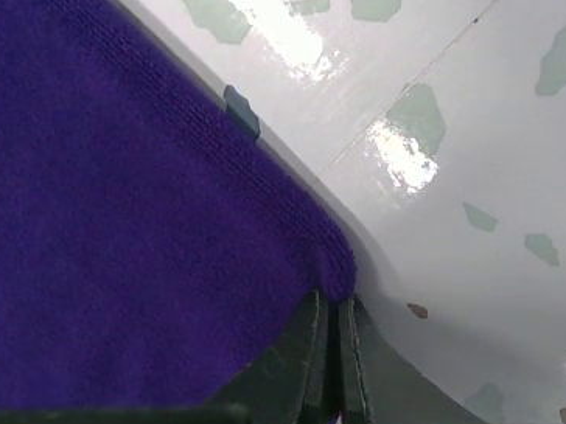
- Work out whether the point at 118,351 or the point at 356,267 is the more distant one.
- the point at 118,351
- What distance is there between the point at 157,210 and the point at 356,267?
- 5.4 cm
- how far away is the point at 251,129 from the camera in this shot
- 14.8 cm
